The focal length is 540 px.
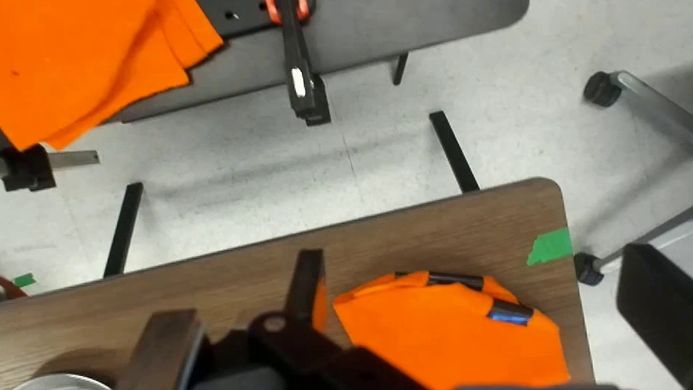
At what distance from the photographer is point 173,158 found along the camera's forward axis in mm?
1233

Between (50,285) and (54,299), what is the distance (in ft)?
2.999

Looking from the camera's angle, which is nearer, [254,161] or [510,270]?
[510,270]

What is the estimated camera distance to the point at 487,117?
119.1cm

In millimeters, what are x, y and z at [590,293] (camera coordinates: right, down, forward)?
(579, 235, 1251)

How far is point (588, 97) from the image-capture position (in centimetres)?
114.6

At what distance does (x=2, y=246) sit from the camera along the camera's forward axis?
1279 mm

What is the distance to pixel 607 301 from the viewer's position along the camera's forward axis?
4.111 ft

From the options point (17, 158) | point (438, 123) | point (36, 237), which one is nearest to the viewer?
point (17, 158)

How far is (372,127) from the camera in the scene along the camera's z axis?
1205 millimetres

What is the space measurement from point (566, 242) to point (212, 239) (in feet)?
3.052

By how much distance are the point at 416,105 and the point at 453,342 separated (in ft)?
2.596

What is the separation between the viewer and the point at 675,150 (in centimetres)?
118.0

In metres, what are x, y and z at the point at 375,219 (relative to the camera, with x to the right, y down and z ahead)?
(0.026, 0.022, 0.478)

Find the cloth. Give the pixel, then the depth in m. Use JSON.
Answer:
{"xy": [451, 328], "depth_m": 0.473}

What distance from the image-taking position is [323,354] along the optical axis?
0.104 metres

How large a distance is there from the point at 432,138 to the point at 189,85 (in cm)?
83.0
